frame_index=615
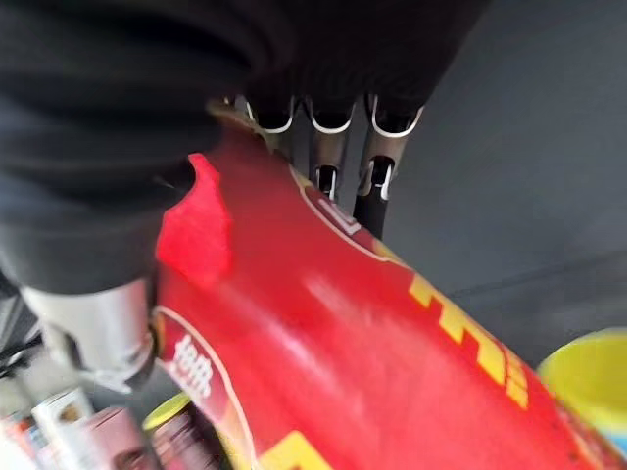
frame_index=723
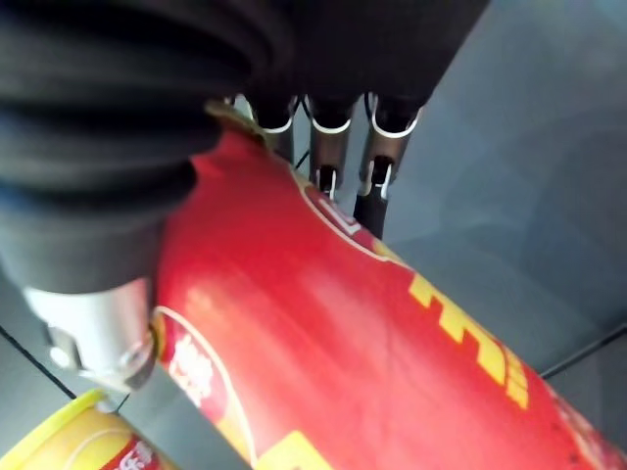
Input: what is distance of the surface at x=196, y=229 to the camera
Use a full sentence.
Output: From the look of it, the surface at x=196, y=229 is 78 millimetres from the camera.
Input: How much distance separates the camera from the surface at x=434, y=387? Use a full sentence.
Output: The distance from the camera to the surface at x=434, y=387 is 70 millimetres.
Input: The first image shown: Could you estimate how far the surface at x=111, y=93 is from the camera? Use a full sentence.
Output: The surface at x=111, y=93 has a depth from the camera of 40 millimetres.
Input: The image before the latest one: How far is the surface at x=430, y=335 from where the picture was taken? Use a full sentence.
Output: The range from the camera to the surface at x=430, y=335 is 77 millimetres.
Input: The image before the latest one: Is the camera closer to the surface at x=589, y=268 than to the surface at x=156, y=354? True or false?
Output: false
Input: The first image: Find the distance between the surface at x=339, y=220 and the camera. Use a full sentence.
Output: In camera coordinates, the surface at x=339, y=220 has a depth of 91 millimetres.
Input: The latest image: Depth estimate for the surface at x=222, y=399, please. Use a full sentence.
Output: From the look of it, the surface at x=222, y=399 is 72 millimetres from the camera.
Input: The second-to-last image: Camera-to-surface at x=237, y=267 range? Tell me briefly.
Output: The scene depth at the surface at x=237, y=267 is 77 millimetres.
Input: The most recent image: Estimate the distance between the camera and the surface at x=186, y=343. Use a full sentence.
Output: The surface at x=186, y=343 has a depth from the camera of 75 millimetres.
